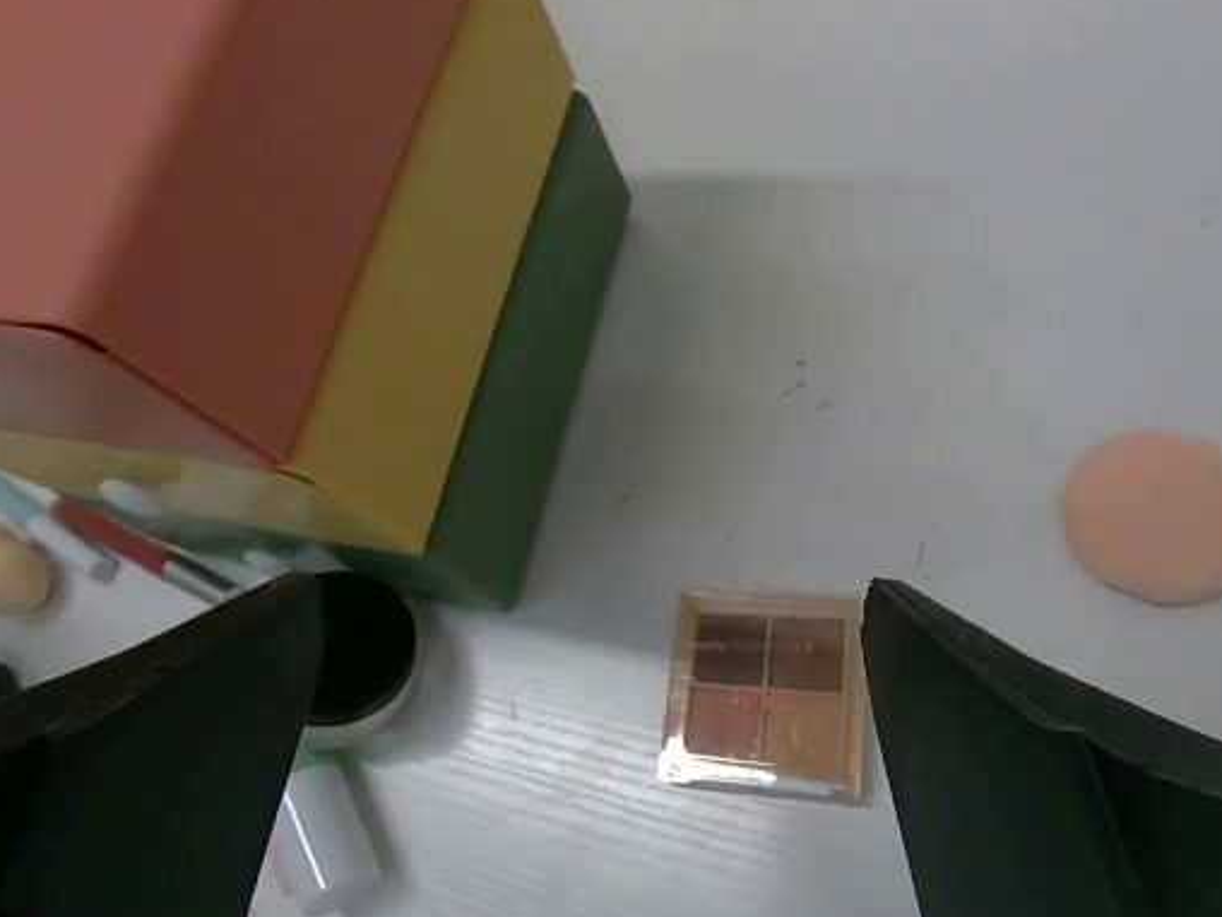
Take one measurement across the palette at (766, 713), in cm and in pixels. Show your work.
True size: about 6.5 cm
Opposite edges: (760, 788), (776, 596)
Size in pixels = sqrt((776 - 760)^2 + (788 - 596)^2) = 193 px
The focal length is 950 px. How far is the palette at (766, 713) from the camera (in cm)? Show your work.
Depth = focal length * true size / size in pixels = 950 * 6.5 / 193 = 32.0 cm
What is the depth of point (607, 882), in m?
0.322
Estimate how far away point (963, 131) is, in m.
0.397
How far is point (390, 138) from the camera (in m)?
0.263
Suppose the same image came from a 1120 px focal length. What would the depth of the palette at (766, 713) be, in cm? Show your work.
Depth = focal length * true size / size in pixels = 1120 * 6.5 / 193 = 37.7 cm
